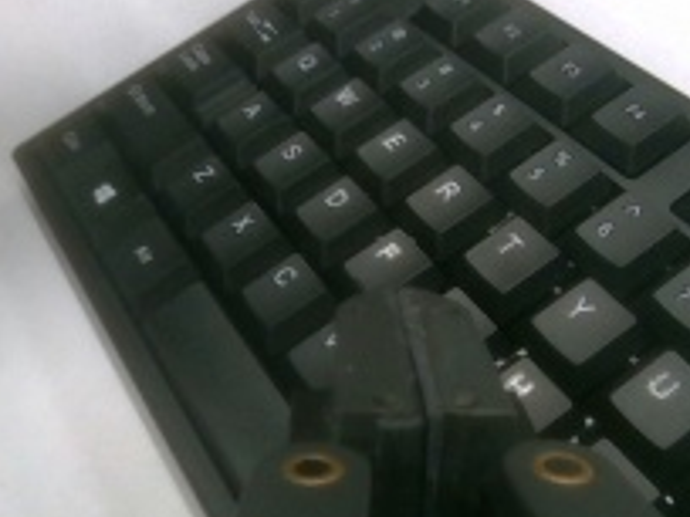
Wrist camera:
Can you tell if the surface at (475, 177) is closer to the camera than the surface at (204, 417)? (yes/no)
no
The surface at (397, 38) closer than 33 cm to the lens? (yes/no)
yes
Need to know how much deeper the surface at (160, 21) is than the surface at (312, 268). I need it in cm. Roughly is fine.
Roughly 9 cm farther from the camera.
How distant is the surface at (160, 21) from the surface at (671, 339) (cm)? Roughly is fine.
~19 cm
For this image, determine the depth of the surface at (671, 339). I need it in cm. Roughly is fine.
13 cm, roughly.
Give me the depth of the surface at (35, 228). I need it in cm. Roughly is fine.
20 cm.
